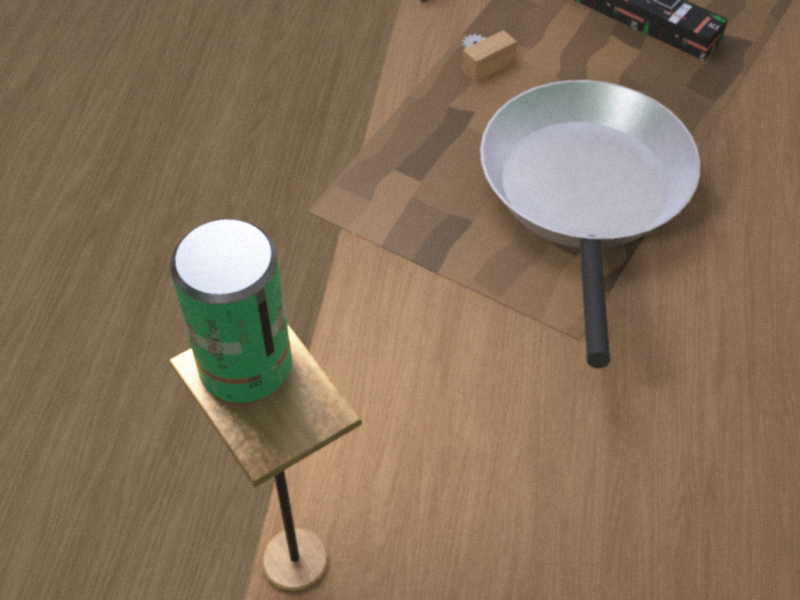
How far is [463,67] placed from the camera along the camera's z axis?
138.7 cm

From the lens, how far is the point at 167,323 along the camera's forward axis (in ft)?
7.532

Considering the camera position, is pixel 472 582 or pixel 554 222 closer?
pixel 472 582

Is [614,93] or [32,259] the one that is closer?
[614,93]

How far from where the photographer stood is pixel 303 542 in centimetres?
101.4

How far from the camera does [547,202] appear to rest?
1.258 metres

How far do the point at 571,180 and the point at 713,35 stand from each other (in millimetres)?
284

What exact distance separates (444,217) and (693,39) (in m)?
0.410

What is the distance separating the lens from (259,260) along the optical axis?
0.692 metres

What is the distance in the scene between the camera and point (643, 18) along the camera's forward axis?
1417 mm

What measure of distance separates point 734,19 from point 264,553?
2.999 ft

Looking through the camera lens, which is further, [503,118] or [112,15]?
[112,15]

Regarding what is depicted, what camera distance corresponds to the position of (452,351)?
45.13 inches

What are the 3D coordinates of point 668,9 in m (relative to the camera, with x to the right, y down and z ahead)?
(0.333, -0.360, 1.405)

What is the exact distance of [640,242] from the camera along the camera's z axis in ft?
4.033

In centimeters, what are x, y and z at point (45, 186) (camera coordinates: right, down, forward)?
(-78.8, -25.2, 252.0)

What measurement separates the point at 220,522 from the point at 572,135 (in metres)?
1.063
